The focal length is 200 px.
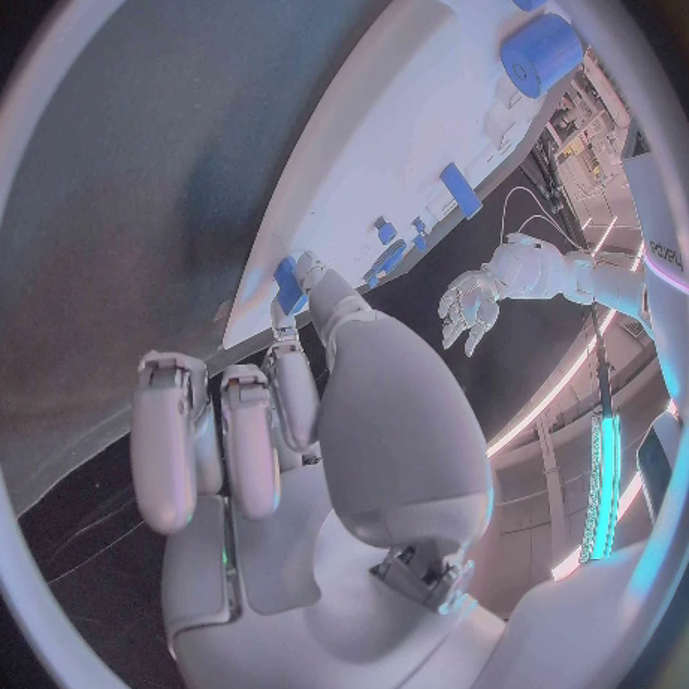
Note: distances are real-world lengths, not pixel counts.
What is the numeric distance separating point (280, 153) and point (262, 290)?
82 millimetres

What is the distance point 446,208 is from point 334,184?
0.28 metres

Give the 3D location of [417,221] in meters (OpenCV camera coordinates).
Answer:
(0.098, -0.129, 0.236)

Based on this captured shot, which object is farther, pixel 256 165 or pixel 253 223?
pixel 253 223

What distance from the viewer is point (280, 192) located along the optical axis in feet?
0.25

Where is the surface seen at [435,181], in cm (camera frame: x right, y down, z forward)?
(7.6, -10.7, 13.5)

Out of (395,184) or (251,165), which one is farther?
(395,184)

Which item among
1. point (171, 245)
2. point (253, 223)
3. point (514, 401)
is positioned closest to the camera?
point (171, 245)

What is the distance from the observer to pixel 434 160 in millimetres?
102

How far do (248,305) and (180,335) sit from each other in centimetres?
5.2

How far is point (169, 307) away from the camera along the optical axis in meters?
0.08

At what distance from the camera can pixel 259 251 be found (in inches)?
3.74

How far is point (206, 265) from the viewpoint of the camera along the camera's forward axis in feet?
0.27

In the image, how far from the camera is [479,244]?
0.66 metres

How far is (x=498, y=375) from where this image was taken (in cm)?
99.0

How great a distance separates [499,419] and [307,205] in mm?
1502

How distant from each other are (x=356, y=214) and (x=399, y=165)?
0.04 m

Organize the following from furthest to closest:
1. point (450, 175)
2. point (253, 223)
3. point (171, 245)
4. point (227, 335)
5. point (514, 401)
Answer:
point (514, 401), point (227, 335), point (450, 175), point (253, 223), point (171, 245)

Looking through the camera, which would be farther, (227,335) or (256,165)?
(227,335)

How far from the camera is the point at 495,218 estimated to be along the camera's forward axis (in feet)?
1.91

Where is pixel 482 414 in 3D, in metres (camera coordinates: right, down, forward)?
(0.878, 0.358, 1.081)

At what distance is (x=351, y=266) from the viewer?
0.22m

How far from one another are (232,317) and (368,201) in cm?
11.5
